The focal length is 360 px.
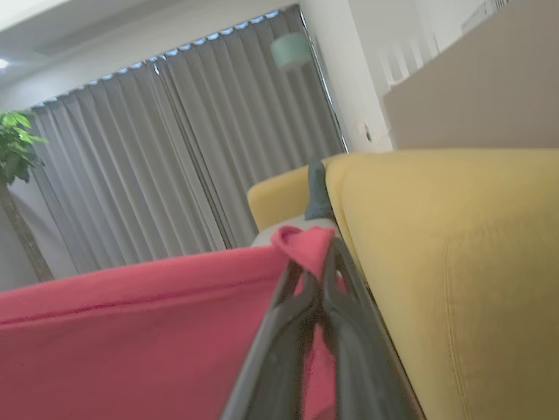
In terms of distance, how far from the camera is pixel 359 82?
72.72 inches

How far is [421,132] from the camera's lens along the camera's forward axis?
3.948ft

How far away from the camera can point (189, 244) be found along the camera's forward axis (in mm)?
3782

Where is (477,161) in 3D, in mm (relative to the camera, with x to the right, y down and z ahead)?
(275, -68, 477)

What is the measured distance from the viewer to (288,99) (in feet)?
11.626

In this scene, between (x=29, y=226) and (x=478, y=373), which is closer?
(x=478, y=373)

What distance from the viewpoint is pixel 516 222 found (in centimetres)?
31.9

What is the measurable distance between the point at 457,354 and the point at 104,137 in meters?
3.960

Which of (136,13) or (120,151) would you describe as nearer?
(136,13)

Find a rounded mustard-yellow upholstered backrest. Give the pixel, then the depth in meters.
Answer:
(543,294), 0.300 meters

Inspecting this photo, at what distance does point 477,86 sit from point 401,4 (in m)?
1.005

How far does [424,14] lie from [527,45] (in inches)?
43.30

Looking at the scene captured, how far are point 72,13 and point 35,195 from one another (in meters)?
1.698

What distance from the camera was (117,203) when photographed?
3796 millimetres

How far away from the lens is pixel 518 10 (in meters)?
0.519

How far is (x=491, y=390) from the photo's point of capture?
323 mm

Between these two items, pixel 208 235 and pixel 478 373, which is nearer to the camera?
pixel 478 373

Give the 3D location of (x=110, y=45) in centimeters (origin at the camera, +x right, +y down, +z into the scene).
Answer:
(-158.0, -154.7, 357.8)
